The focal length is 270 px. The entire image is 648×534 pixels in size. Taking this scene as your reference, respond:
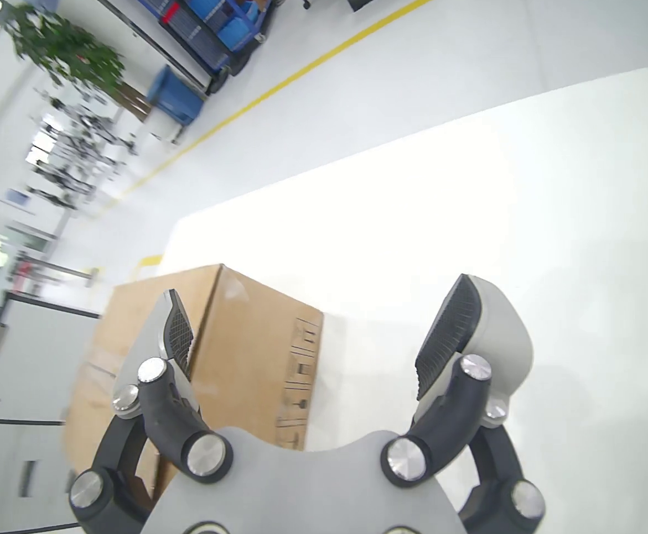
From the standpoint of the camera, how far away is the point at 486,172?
29.7 centimetres

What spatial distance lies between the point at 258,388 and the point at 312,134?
66.80 inches

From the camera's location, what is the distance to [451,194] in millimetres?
311

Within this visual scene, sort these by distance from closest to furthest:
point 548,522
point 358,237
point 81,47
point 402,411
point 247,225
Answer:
point 548,522
point 402,411
point 358,237
point 247,225
point 81,47

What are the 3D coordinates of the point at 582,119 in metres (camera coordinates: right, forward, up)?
(0.262, 0.257, 0.148)

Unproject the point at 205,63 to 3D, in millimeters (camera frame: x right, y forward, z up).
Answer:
(-1401, 2902, 2395)

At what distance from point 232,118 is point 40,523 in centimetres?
287.9

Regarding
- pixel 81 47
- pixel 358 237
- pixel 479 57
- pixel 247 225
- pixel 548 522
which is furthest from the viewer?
pixel 81 47

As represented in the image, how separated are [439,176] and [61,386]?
3.650 ft

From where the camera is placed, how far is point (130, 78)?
2.85 meters

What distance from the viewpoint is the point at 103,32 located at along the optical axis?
7.809 ft

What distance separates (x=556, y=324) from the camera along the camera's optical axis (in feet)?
0.73

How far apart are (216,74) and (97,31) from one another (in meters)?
1.27

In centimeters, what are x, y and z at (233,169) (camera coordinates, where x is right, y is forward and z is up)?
(-74.3, 209.8, 76.7)

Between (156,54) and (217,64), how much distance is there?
0.65 m

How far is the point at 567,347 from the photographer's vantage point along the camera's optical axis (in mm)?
213

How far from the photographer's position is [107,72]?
99.52 inches

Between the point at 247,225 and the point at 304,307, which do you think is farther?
the point at 247,225

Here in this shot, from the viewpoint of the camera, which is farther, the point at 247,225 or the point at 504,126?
the point at 247,225

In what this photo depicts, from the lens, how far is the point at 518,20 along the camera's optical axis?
1085mm

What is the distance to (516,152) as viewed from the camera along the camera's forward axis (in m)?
0.28

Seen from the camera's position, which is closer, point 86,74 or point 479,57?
point 479,57

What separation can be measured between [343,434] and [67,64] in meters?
4.12
